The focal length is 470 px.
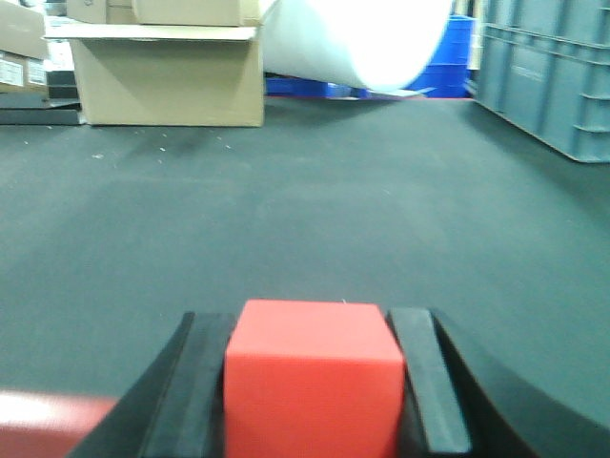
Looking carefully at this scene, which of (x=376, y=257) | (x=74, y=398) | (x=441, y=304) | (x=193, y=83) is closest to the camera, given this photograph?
(x=74, y=398)

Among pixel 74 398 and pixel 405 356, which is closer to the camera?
pixel 405 356

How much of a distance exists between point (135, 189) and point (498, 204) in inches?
25.13

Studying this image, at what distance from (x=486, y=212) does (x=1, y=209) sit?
797 mm

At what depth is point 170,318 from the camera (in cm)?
52.8

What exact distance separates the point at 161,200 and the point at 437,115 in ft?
2.659

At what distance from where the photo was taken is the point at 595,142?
0.954 meters

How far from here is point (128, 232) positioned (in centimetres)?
70.8

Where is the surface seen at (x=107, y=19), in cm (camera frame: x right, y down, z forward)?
(-45.4, -44.4, 108.8)

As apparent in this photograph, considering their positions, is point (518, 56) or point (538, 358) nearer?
point (538, 358)

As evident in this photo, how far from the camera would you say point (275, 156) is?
3.344 feet

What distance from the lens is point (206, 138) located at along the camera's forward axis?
112.4 centimetres

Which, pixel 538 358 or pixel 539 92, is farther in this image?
pixel 539 92

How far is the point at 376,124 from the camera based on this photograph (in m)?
1.222

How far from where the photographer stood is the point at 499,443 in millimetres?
68

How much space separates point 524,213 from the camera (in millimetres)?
769

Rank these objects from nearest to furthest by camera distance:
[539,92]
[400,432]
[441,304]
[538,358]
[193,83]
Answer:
[400,432] < [538,358] < [441,304] < [539,92] < [193,83]

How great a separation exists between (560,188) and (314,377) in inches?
35.71

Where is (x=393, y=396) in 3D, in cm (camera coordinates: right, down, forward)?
(1.6, 3.3, 8.5)

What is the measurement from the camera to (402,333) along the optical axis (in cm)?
9.6

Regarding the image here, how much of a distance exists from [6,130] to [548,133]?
1.287 m

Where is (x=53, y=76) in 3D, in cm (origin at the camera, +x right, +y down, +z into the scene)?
(-75.6, -40.9, 142.7)

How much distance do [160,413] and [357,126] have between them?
1.179 metres
